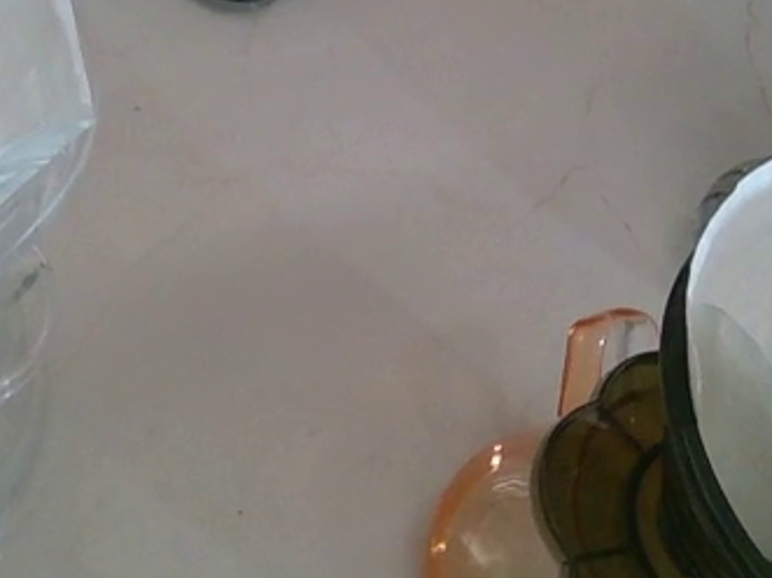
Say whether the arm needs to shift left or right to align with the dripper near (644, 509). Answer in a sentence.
Aligning the TCP with the dripper near (644, 509) requires a shift to the right.
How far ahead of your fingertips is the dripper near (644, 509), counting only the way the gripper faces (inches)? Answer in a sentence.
The remaining forward travel before the fingers are even with the dripper near (644, 509) is 4.0 inches.
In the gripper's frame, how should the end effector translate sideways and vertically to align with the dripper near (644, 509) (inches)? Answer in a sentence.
To center the dripper near (644, 509) on the tool axis, the gripper moves 2.6 inches to the right and 3.8 inches down.
